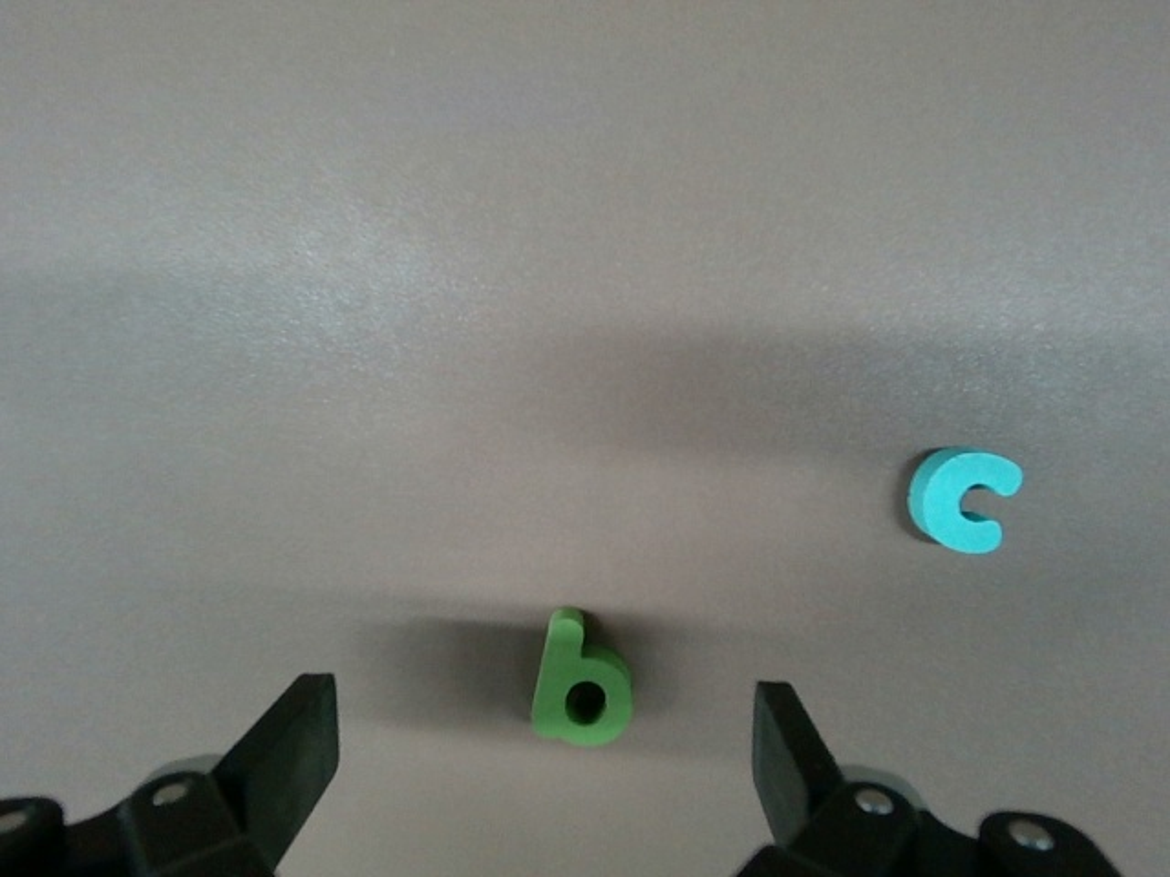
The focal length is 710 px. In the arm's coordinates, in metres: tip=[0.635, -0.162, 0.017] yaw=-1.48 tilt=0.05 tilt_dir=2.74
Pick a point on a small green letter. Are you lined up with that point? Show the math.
Small green letter: pixel (582, 702)
Where the gripper would land: (550, 689)
Error right in the image ≈ 0.007 m
Error up in the image ≈ -0.008 m
Image right, in the arm's axes = (cos(yaw), sin(yaw)) = (cos(-1.48), sin(-1.48)) = (0.091, -0.996)
Image up, in the arm's axes = (-sin(yaw), cos(yaw)) = (0.996, 0.091)
Move = error right × image right + error up × image up = 0.007 × (0.091, -0.996) + (-0.008) × (0.996, 0.091) = (-0.007, -0.008) m
New position = tip + move = (0.635, -0.162) + (-0.007, -0.008) = (0.628, -0.170) m
Length of the move = √((-0.007)² + (-0.008)²) = 0.011 m
Lined up (within 0.02 m)? 0.011 < 0.02, so yes
